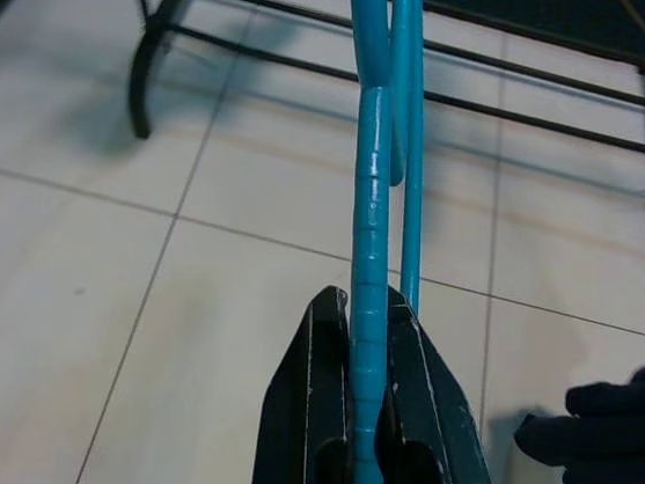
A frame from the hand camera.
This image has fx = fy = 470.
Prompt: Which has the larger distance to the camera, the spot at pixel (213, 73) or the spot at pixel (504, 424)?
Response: The spot at pixel (213, 73) sits farther back.

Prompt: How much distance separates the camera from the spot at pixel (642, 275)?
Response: That's 88.9 cm.

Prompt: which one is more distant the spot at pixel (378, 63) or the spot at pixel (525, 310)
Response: Probably the spot at pixel (525, 310).

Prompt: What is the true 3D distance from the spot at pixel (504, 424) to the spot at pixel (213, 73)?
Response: ~82.2 cm

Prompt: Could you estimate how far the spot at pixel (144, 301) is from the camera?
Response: It's roughly 73.9 cm from the lens.

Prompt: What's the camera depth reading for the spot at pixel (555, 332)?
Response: Roughly 82.1 cm from the viewpoint.

